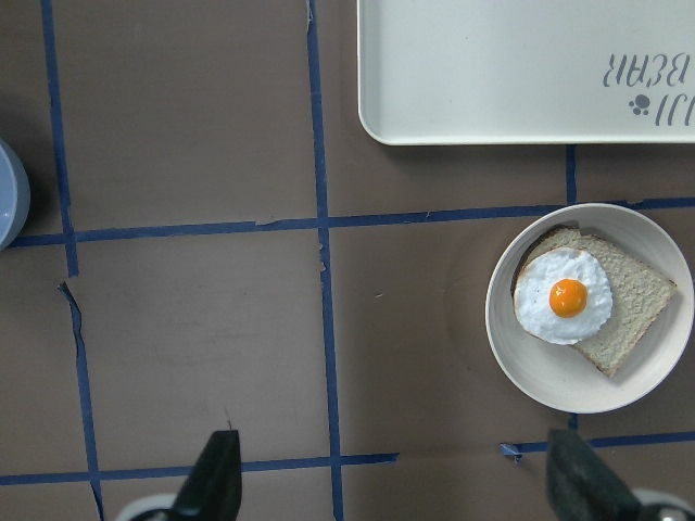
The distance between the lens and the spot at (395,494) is 0.509 m.
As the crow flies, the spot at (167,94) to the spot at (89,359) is 0.265 m.
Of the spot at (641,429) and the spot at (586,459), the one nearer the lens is the spot at (586,459).
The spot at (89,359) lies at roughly 0.490 m from the camera.
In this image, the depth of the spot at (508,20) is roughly 0.468 m.
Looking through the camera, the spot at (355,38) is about 0.468 m away.
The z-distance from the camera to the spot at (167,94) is 0.469 m.
